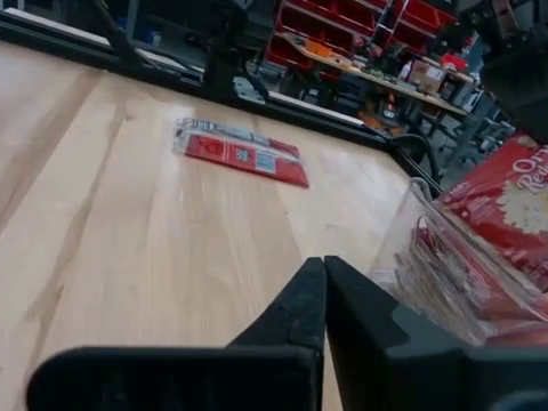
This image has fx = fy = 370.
proximity winner the spot at pixel <265, 291> vs the spot at pixel <135, 340> ... spot at pixel <135, 340>
range to the spot at pixel <8, 325> (centimetres) ... 20
farther from viewpoint the spot at pixel <203, 147> vs the spot at pixel <184, 220> ... spot at pixel <203, 147>
depth order the spot at pixel <257, 30> vs the spot at pixel <130, 27> - farther ... spot at pixel <130, 27>
Distance (the spot at pixel <8, 325>, the spot at pixel <203, 147>) (centimetres) ... 29
